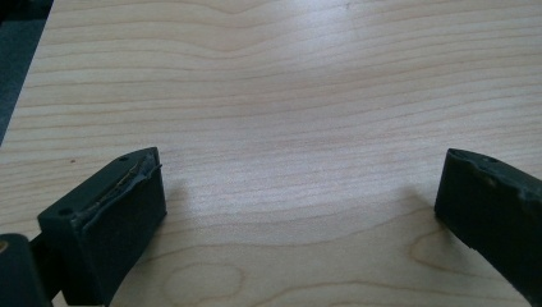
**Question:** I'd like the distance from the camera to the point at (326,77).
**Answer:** 12.1 centimetres

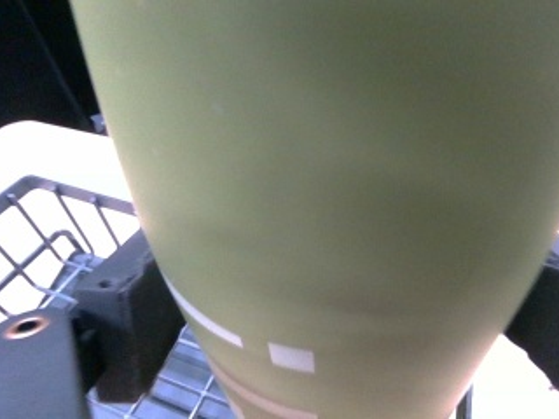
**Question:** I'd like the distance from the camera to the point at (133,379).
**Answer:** 7.5 centimetres

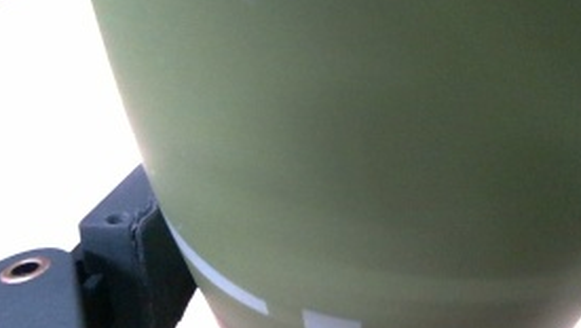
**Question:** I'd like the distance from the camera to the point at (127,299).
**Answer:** 7.9 centimetres

